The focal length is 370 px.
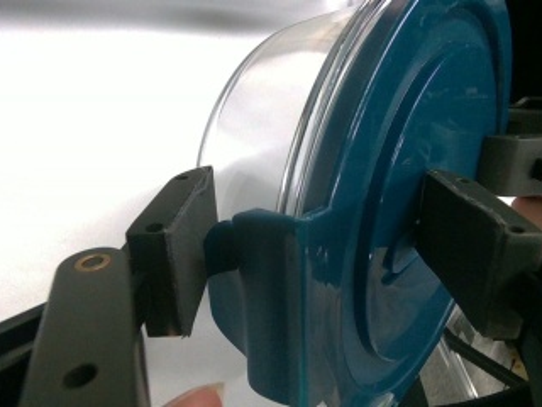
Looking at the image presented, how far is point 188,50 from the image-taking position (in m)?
0.21

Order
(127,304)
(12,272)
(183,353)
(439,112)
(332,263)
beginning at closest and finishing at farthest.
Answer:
(127,304)
(332,263)
(439,112)
(12,272)
(183,353)

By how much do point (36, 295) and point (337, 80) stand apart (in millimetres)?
127

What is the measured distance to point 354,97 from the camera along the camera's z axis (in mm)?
80

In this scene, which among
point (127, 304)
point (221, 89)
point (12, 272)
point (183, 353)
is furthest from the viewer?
point (221, 89)

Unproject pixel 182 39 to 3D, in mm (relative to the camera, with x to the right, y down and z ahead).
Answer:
(-51, -94, 214)

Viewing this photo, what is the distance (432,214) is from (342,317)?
3.8cm

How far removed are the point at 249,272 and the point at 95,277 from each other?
0.03 m

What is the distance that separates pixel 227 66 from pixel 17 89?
11.3 centimetres

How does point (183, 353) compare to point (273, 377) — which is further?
point (183, 353)

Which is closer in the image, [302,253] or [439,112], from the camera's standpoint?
[302,253]

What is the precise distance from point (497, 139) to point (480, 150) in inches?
0.50

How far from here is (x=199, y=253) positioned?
92 millimetres

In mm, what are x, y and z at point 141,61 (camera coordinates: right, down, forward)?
(-66, -73, 194)

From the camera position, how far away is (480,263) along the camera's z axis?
0.255ft

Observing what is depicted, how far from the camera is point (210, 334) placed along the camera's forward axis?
0.550 feet

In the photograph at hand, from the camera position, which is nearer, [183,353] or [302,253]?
[302,253]

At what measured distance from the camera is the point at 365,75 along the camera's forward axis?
0.08m

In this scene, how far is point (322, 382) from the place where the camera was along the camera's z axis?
92mm

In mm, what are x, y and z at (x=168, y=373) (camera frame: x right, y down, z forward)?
(-41, 70, 152)

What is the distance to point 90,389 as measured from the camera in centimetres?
4.9

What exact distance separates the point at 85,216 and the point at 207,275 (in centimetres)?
8.3

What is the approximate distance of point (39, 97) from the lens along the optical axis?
6.25 inches
